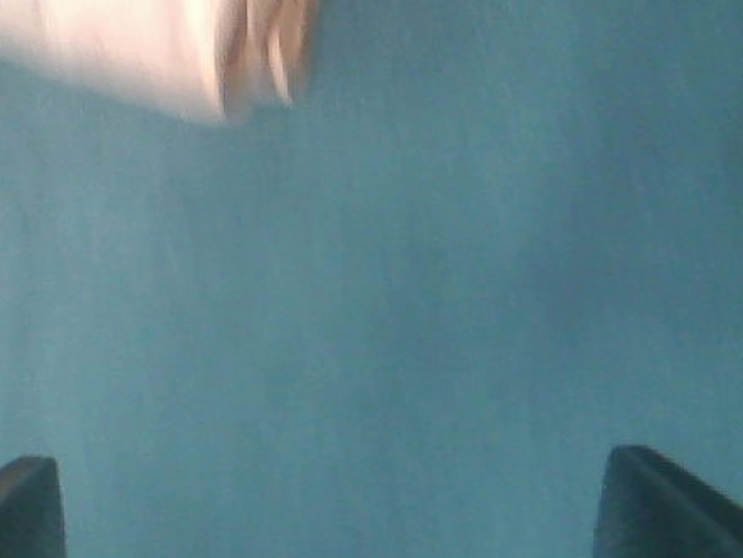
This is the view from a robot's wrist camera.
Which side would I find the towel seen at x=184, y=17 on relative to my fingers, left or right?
left
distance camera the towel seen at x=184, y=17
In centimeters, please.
approx. 30.7 cm
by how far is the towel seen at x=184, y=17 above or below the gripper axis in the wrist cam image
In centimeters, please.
up by 5.7 cm
